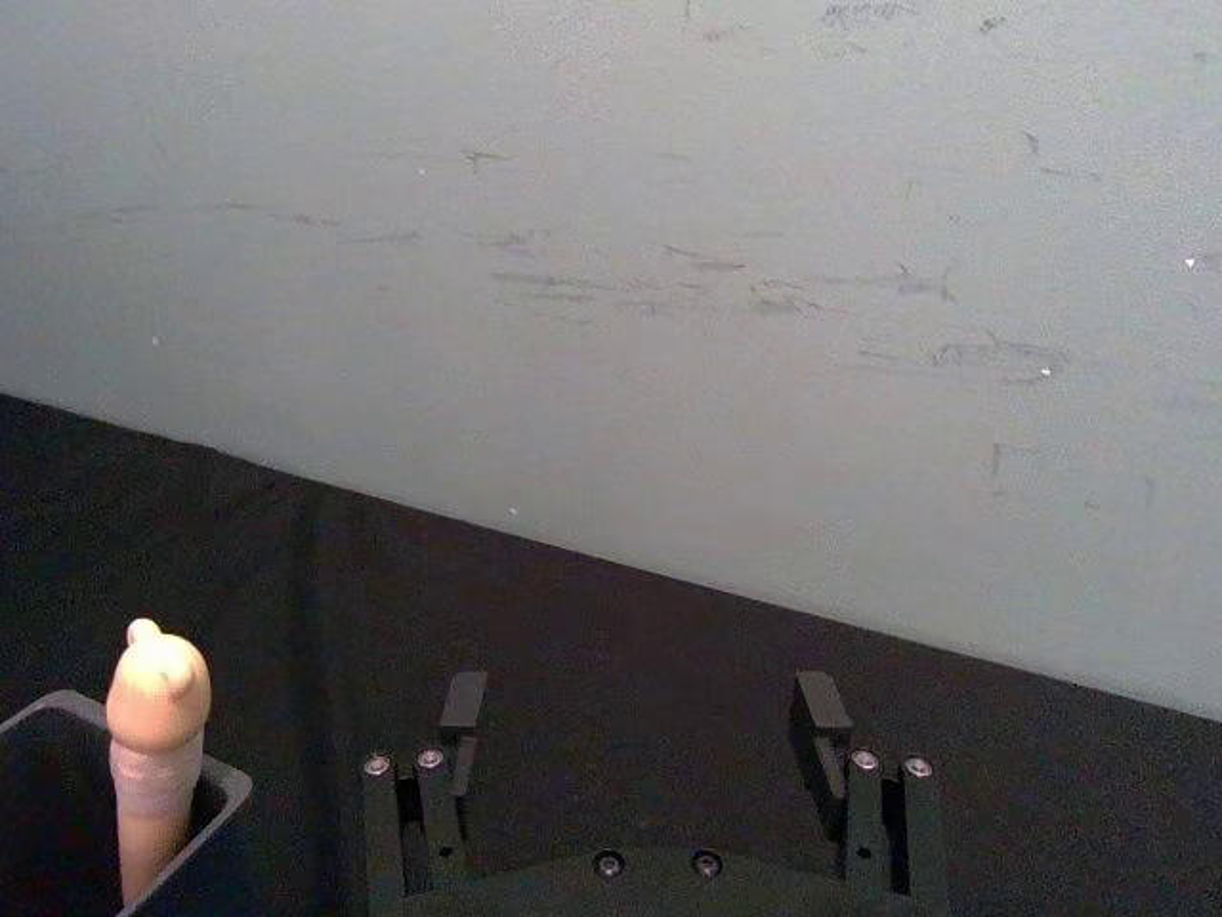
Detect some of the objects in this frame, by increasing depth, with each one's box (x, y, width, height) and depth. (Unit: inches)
beige rubber-tipped stick: [105, 619, 107, 287], 5.4 in
dark gray plastic bin: [0, 690, 258, 227], 7.2 in

